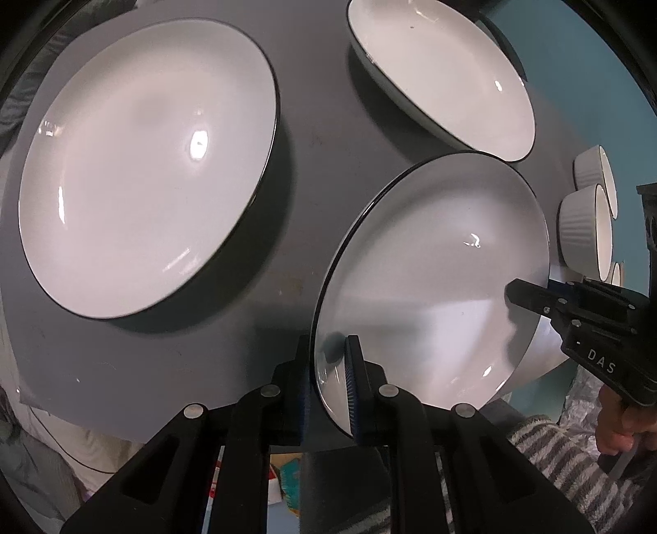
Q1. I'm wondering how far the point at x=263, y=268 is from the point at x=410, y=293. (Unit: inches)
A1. 3.2 inches

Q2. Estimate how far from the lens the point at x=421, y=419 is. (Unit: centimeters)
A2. 6.0 centimeters

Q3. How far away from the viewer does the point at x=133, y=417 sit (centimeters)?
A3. 11.3 centimeters

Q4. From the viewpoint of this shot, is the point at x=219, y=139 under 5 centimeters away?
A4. no

